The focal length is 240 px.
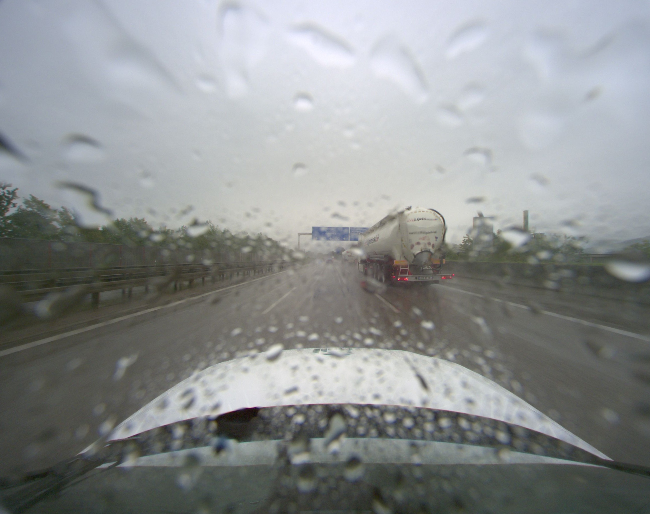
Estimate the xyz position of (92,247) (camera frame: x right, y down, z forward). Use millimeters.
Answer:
(-27897, -952, 28641)

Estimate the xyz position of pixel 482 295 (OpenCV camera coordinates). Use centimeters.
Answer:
(586, 149, 929)

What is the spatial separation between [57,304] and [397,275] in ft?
39.6

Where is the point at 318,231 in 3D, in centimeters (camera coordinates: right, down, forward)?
(-300, -656, 6597)

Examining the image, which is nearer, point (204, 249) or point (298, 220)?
point (204, 249)

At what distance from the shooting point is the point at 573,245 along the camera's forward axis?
17.4 m

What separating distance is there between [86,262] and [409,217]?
35849 mm

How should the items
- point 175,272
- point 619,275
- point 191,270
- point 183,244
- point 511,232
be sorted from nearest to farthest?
point 619,275
point 175,272
point 191,270
point 511,232
point 183,244

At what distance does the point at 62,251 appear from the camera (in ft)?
83.2

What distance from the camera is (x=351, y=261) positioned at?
158ft

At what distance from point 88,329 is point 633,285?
15304mm

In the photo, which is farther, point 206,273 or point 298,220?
point 298,220

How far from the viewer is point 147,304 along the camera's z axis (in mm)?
8365

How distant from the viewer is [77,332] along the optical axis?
5.18m

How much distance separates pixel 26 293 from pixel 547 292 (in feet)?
55.8

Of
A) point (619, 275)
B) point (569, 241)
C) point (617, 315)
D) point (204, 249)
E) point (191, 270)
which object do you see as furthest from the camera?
point (204, 249)

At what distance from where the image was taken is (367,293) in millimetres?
10124

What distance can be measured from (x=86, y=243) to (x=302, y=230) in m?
43.2

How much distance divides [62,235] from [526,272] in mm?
45366

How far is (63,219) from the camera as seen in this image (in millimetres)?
29901

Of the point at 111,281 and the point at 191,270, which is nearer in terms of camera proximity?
the point at 111,281

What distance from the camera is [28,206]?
84.3 ft

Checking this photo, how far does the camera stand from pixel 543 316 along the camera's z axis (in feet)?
19.6
